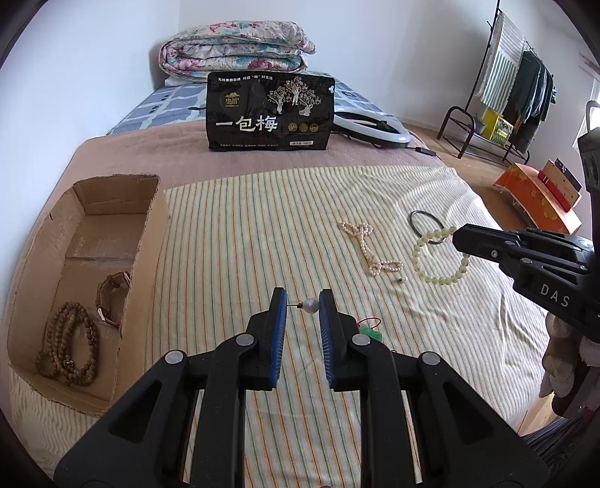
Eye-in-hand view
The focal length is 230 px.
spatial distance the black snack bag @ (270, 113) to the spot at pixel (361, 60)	150.4 cm
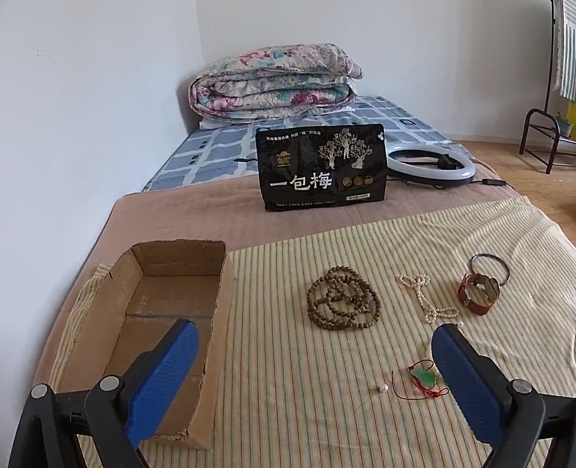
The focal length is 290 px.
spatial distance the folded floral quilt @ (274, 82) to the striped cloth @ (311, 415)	119.1 cm
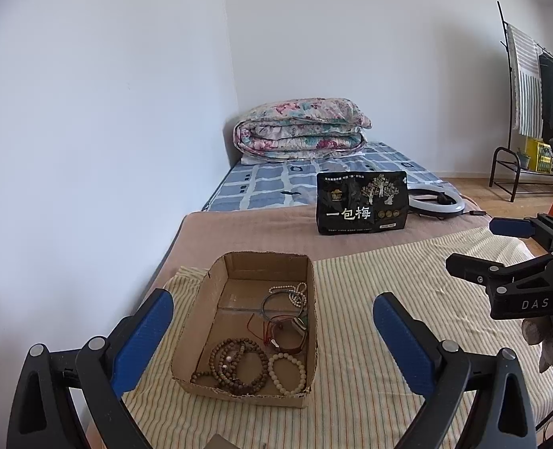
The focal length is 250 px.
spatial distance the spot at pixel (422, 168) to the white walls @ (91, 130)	130.5 cm
